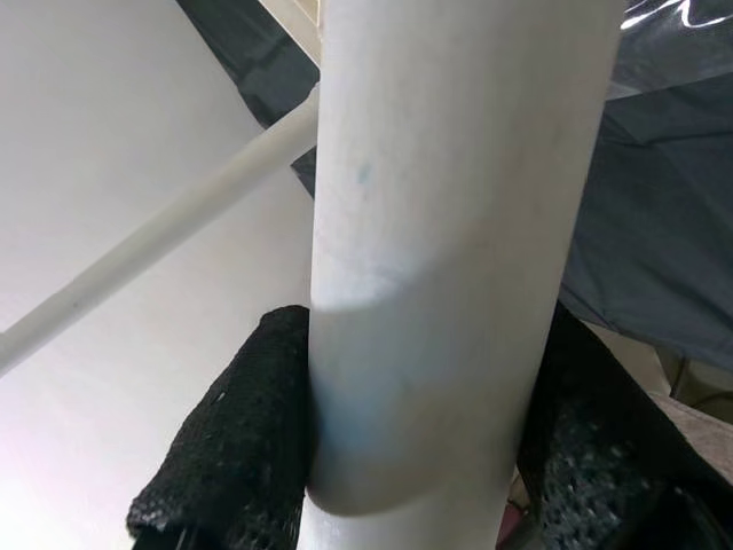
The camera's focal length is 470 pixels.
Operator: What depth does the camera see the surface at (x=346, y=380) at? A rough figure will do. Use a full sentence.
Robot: The distance from the camera to the surface at (x=346, y=380) is 0.07 meters.
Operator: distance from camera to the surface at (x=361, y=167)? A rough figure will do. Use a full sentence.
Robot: The distance from the camera to the surface at (x=361, y=167) is 0.06 meters.
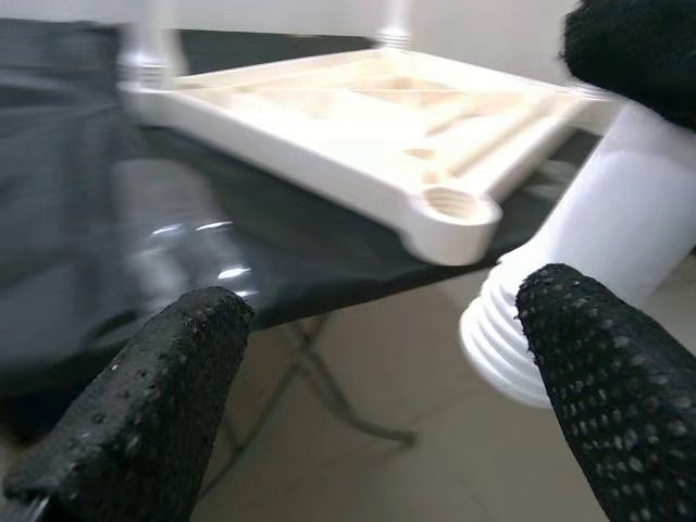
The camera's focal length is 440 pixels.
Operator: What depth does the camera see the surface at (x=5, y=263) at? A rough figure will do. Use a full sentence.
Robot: The distance from the camera to the surface at (x=5, y=263) is 0.25 meters.
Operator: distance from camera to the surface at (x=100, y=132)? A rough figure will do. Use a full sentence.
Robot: The distance from the camera to the surface at (x=100, y=132) is 0.42 meters.
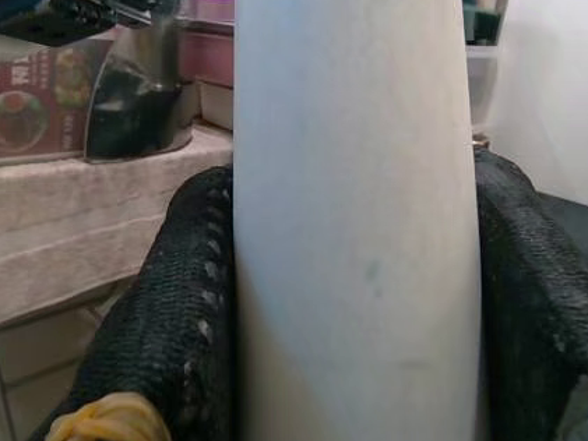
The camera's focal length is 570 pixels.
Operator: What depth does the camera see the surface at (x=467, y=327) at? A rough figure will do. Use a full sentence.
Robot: The distance from the camera to the surface at (x=467, y=327) is 0.07 meters.
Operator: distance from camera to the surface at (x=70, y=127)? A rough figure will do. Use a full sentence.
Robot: The distance from the camera to the surface at (x=70, y=127) is 0.86 meters.
